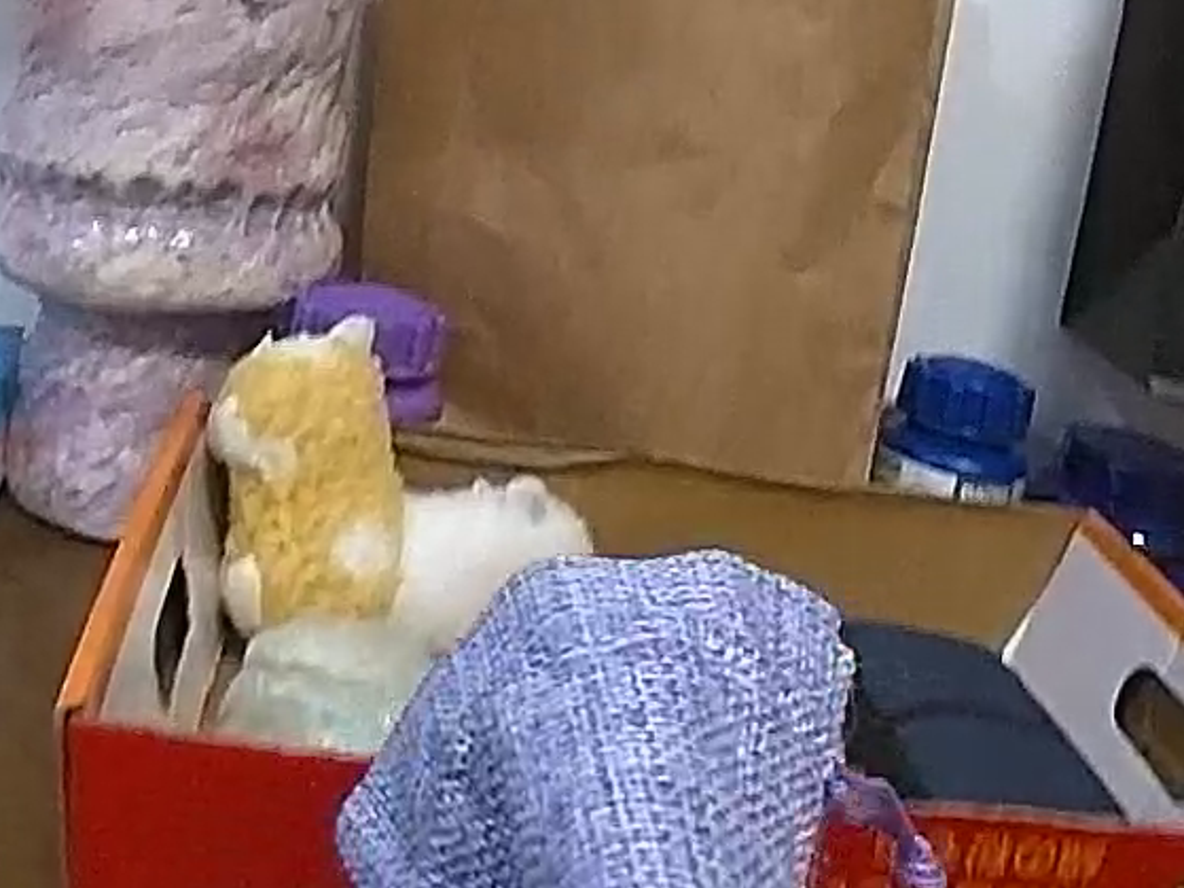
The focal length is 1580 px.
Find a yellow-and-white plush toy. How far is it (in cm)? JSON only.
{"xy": [299, 416], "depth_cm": 46.4}
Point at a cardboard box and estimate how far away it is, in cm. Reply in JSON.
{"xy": [206, 867], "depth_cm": 33.2}
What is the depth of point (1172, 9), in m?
0.521
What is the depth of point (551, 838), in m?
0.135
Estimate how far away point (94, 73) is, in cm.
47.1
